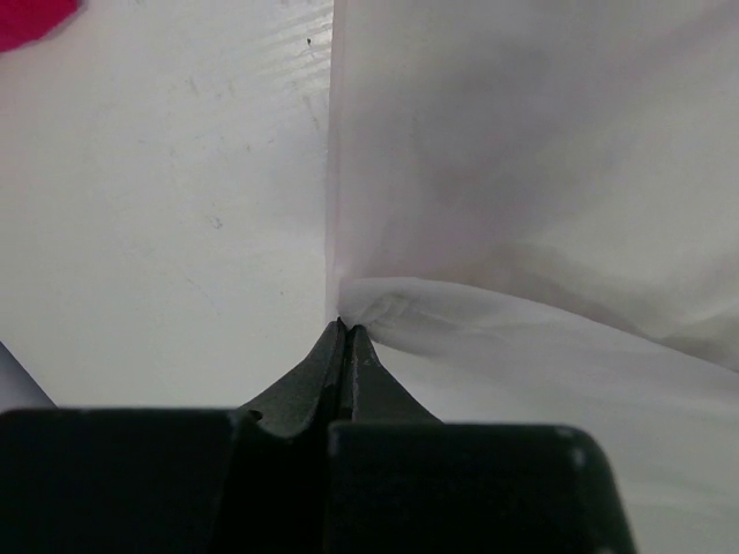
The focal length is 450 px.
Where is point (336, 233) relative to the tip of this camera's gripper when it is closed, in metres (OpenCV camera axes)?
(-0.007, -0.036, 0.032)

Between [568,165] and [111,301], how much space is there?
0.210 meters

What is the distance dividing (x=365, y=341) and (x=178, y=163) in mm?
109

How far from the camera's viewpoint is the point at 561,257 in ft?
0.565

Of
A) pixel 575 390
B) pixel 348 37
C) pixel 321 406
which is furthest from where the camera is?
pixel 575 390

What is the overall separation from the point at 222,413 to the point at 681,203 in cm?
17.4

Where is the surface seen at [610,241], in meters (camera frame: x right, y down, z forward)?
(0.090, -0.014, 0.166)

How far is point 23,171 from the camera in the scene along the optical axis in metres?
0.187

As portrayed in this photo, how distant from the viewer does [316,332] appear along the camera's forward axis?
0.209m

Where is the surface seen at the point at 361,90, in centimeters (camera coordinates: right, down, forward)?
(-0.2, -6.4, 15.2)

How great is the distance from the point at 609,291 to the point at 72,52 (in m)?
0.219

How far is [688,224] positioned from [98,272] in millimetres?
246

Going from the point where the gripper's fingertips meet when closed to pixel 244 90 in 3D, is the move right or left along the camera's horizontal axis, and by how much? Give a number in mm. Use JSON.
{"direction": "left", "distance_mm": 37}

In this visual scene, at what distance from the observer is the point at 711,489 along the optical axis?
224mm

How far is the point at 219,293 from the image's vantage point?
8.11 inches

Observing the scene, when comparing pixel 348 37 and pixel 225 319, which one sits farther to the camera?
pixel 225 319

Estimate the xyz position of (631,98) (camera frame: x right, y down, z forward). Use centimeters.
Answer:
(8.3, -5.7, 14.1)

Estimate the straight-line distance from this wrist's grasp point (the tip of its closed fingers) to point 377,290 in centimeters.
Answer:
4.2

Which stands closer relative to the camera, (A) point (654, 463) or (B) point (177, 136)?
(B) point (177, 136)

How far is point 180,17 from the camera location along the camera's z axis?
149 millimetres

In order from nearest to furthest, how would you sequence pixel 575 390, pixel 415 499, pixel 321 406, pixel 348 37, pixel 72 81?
pixel 415 499, pixel 321 406, pixel 348 37, pixel 72 81, pixel 575 390

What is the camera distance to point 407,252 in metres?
0.181

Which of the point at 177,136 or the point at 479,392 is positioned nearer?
the point at 177,136

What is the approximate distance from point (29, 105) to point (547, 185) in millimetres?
197

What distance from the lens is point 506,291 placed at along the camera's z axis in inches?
7.20

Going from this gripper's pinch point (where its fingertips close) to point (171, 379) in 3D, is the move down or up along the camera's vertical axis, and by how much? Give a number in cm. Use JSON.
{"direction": "down", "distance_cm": 3.5}

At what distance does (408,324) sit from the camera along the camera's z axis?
0.192 m
